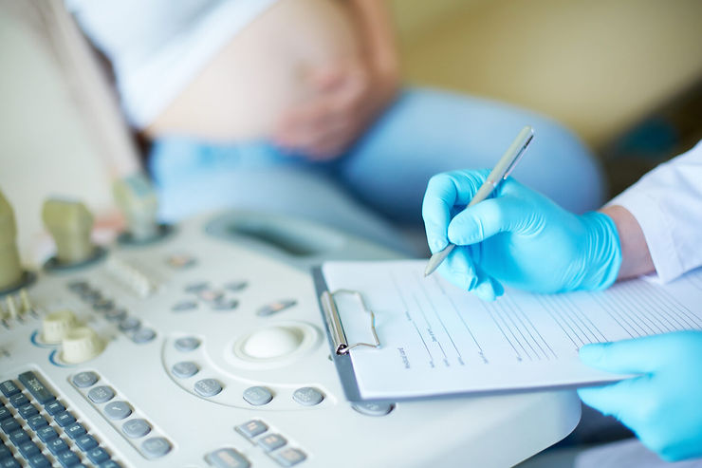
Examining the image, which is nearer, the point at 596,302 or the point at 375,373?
the point at 375,373

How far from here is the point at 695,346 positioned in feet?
1.09

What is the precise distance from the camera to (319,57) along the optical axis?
877 millimetres

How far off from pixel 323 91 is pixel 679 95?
104 cm

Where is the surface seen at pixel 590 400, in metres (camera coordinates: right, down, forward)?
(0.14, 0.10, 0.34)

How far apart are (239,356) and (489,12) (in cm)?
130

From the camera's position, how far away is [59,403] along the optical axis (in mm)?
358

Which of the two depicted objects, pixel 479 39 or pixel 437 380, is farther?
pixel 479 39

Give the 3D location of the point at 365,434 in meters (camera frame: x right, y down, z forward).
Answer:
(0.01, 0.11, 0.31)

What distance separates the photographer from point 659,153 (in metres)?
1.54

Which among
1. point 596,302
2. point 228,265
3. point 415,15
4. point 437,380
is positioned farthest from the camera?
point 415,15

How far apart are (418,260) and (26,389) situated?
0.30 m

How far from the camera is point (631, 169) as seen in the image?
56.6 inches

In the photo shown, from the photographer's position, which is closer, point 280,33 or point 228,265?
point 228,265

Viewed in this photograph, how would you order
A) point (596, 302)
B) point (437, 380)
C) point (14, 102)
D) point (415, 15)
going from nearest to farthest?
point (437, 380)
point (596, 302)
point (14, 102)
point (415, 15)

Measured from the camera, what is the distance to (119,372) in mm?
387

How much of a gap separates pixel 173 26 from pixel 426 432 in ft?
2.43

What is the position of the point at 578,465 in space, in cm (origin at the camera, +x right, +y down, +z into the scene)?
(17, 18, 44)

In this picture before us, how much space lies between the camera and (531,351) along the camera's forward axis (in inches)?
13.7

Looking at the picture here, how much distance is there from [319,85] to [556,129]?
37 centimetres

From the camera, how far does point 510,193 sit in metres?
0.42

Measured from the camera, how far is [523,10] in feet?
4.67

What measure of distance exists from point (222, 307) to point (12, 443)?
0.17 metres
